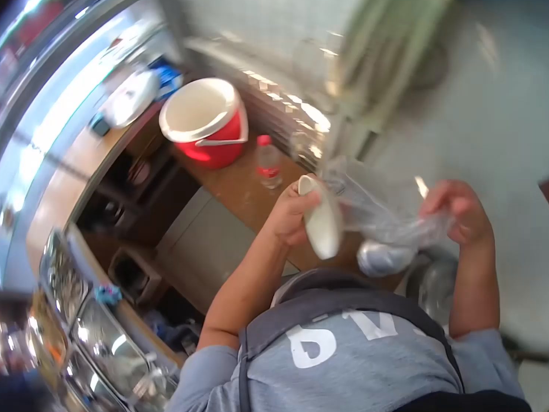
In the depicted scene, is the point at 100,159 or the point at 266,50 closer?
the point at 266,50

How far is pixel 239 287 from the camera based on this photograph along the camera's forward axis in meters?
0.323

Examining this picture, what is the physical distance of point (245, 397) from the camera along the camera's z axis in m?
0.147

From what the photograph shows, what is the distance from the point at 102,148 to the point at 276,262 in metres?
0.921

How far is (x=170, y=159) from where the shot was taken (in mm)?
1072

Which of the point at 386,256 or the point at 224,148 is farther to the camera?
the point at 224,148

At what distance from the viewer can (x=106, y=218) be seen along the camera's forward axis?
0.879 m

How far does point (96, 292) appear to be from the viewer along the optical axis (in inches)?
19.05

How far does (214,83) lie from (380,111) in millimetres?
564

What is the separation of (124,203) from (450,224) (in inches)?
48.31

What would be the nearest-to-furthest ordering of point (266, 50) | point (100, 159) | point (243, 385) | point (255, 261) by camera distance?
1. point (243, 385)
2. point (255, 261)
3. point (266, 50)
4. point (100, 159)

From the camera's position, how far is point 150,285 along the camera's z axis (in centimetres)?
90.6

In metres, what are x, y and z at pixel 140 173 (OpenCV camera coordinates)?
(-0.677, -0.179, 1.007)

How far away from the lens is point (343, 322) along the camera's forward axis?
6.96 inches

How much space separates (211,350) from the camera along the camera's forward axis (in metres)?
0.242

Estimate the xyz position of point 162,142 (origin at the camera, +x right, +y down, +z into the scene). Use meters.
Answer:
(-0.564, -0.329, 1.022)

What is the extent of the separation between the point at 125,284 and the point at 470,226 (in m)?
1.200

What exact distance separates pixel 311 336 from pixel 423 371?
10.6cm

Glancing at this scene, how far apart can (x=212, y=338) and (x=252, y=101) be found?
0.804 m

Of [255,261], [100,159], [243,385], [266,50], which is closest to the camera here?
[243,385]

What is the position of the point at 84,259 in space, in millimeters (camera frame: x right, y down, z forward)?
(-686, 169, 585)

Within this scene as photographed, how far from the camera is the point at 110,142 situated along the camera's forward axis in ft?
2.380
